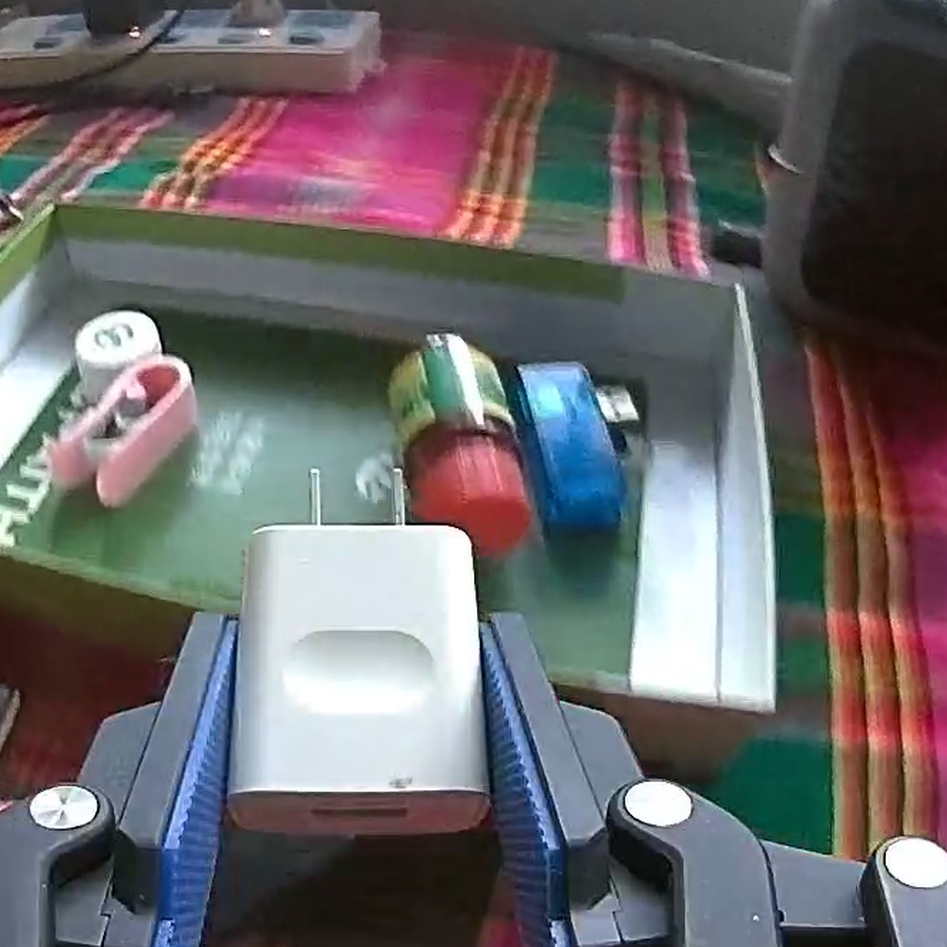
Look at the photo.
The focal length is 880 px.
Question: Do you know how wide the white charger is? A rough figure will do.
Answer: about 31 mm

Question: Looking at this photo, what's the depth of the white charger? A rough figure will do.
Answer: about 110 mm

